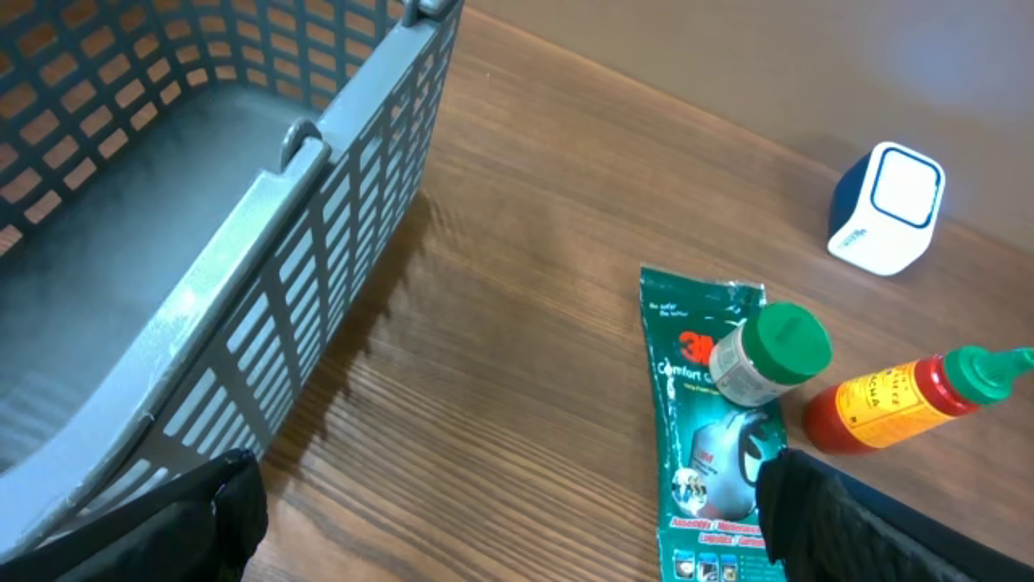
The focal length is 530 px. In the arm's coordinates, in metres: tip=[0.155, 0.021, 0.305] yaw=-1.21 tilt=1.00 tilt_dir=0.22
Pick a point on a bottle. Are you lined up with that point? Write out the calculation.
Bottle: pixel (889, 404)
Going straight down, the gripper lands at: (417, 563)
Error right in the picture ≈ 0.348 m
Error up in the picture ≈ 0.112 m
Picture right, in the arm's axes = (cos(yaw), sin(yaw)) = (cos(-1.21), sin(-1.21)) = (0.353, -0.936)
Picture up, in the arm's axes = (-sin(yaw), cos(yaw)) = (0.936, 0.353)
Move = error right × picture right + error up × picture up = 0.348 × (0.353, -0.936) + 0.112 × (0.936, 0.353) = (0.228, -0.286) m
New position = tip + move = (0.155, 0.021) + (0.228, -0.286) = (0.383, -0.265) m
Length of the move = √(0.228² + (-0.286)²) = 0.366 m
Lined up (within 0.02 m)? 0.366 ≥ 0.02, so no
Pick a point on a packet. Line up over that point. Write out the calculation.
Packet: pixel (719, 437)
Going straight down, the gripper lands at: (417, 563)
Error right in the picture ≈ 0.245 m
Error up in the picture ≈ 0.101 m
Picture right, in the arm's axes = (cos(yaw), sin(yaw)) = (cos(-1.21), sin(-1.21)) = (0.353, -0.936)
Picture up, in the arm's axes = (-sin(yaw), cos(yaw)) = (0.936, 0.353)
Move = error right × picture right + error up × picture up = 0.245 × (0.353, -0.936) + 0.101 × (0.936, 0.353) = (0.181, -0.194) m
New position = tip + move = (0.155, 0.021) + (0.181, -0.194) = (0.336, -0.173) m
Length of the move = √(0.181² + (-0.194)²) = 0.265 m
Already lined up (within 0.02 m)? 0.265 ≥ 0.02, so no
